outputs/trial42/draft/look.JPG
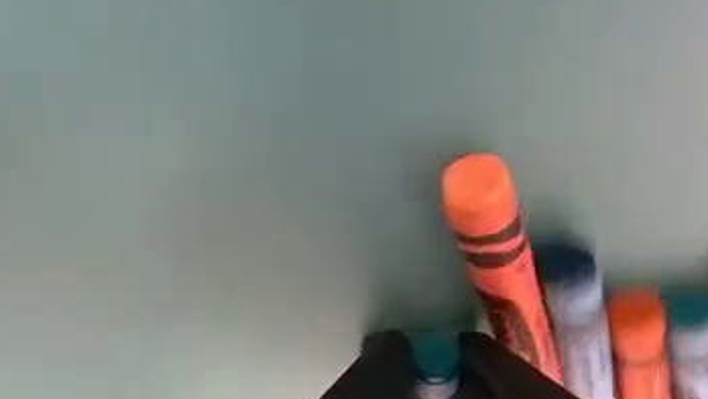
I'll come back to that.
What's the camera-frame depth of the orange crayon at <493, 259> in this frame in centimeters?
~9.1 centimetres
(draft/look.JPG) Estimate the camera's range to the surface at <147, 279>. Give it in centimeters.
~9.1 centimetres
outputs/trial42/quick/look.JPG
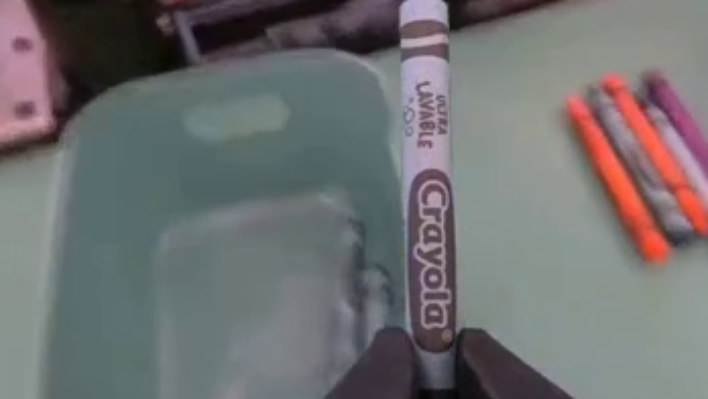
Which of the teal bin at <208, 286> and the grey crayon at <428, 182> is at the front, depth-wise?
the grey crayon
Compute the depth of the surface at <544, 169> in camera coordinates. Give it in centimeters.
~23.4 centimetres
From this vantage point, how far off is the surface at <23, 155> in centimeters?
~25.7 centimetres
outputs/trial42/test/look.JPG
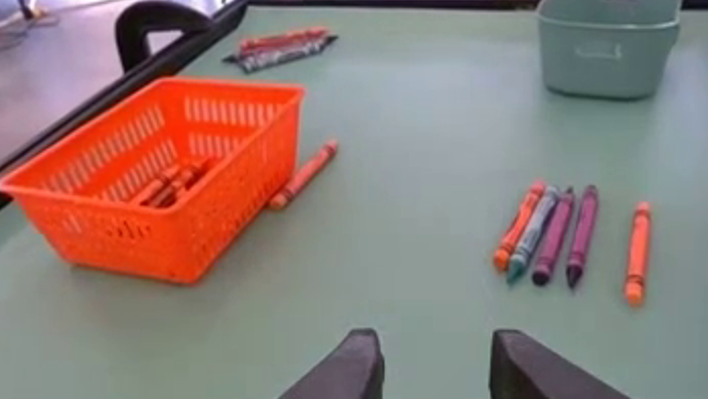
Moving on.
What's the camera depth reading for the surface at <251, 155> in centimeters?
~37.2 centimetres
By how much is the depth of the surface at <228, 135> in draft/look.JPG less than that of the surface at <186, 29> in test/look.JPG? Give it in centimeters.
59.0 centimetres
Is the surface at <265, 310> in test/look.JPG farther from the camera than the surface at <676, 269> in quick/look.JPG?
yes
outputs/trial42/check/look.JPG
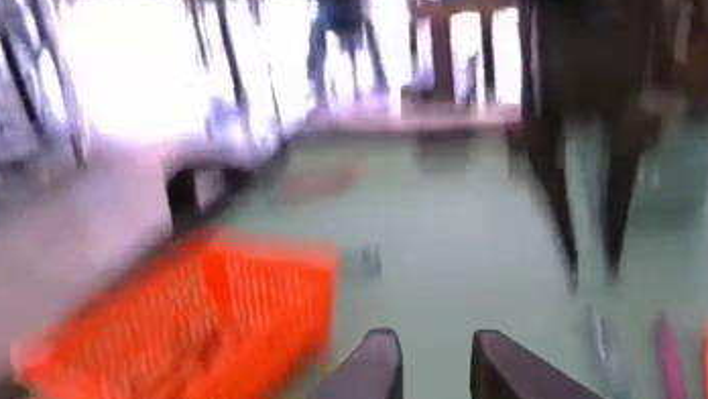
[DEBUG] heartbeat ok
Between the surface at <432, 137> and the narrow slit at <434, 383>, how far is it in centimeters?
~49.1 centimetres
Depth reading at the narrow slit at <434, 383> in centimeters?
~38.6 centimetres
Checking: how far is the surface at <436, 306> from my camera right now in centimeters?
~47.1 centimetres
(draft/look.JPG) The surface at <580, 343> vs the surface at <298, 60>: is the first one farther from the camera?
yes
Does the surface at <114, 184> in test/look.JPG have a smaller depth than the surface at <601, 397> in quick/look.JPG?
no
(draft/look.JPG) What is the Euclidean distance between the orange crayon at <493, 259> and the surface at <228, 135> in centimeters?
~3.9 centimetres
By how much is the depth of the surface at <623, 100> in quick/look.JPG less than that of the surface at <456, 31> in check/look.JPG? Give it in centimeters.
188.4 centimetres
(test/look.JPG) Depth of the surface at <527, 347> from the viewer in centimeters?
~9.5 centimetres
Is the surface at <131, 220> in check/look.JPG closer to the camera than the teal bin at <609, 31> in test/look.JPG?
no
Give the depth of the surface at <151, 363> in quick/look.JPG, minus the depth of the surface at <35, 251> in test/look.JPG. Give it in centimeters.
-20.4 centimetres
